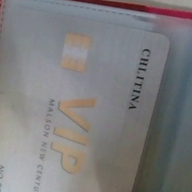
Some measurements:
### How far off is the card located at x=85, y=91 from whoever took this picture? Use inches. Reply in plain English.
I'd estimate 3.9 in.

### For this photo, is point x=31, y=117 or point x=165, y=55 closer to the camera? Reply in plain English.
Looks like point x=165, y=55.

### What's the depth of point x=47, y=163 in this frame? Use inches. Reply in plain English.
I'd say 4.2 in.

